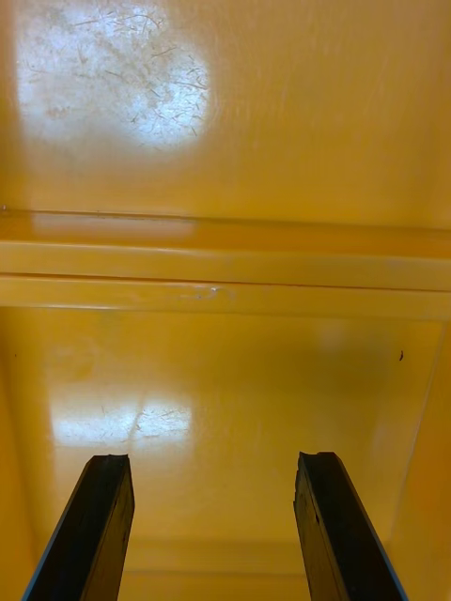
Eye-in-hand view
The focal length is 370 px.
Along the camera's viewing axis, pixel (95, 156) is 21.2 centimetres out.
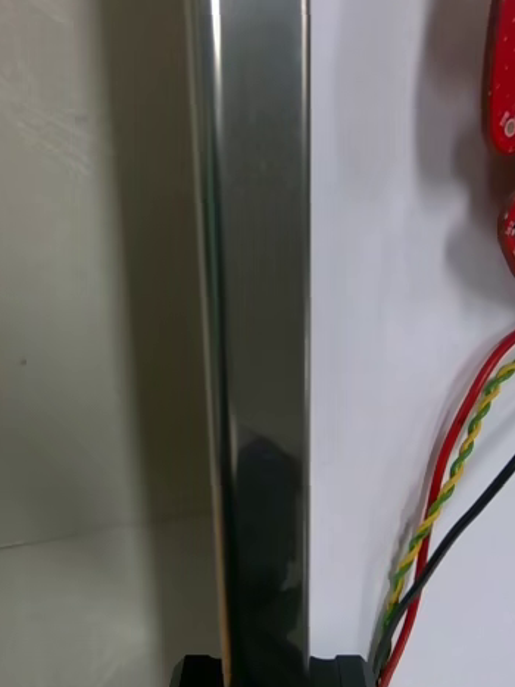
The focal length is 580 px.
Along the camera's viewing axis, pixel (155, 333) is 9.9 centimetres out.
